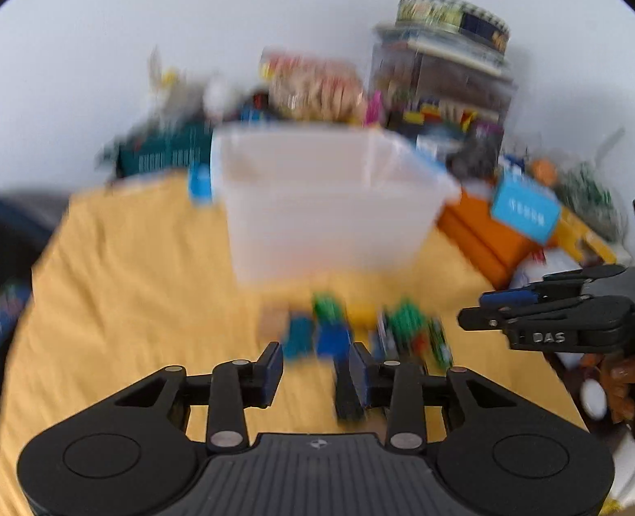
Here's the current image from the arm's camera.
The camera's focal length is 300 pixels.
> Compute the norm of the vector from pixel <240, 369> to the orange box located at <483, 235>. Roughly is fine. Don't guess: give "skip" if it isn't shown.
My estimate is 0.42 meters.
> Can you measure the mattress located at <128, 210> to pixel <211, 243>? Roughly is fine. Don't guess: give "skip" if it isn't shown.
skip
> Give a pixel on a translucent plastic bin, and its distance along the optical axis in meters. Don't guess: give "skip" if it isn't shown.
<324, 203>, 0.28 meters
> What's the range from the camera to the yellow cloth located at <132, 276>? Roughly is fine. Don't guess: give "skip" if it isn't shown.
The yellow cloth located at <132, 276> sits about 0.32 meters away.
